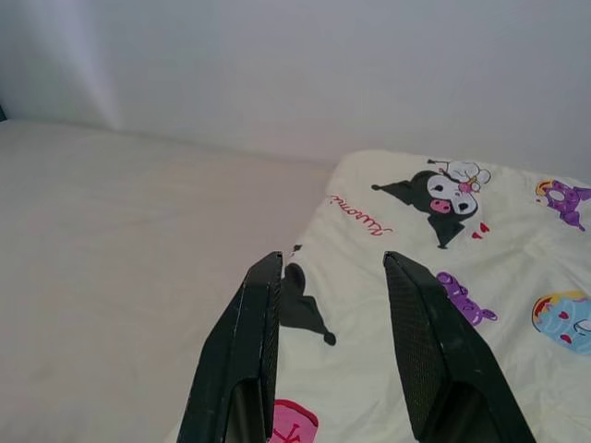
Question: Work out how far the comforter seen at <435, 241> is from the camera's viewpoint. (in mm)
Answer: About 674 mm

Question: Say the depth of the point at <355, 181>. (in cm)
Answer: About 81.4 cm

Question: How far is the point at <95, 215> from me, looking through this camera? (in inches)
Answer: About 33.0 in

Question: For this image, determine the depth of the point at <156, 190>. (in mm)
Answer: About 904 mm

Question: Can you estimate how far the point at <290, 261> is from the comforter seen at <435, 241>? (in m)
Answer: About 0.268 m

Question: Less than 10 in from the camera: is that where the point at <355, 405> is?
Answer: No

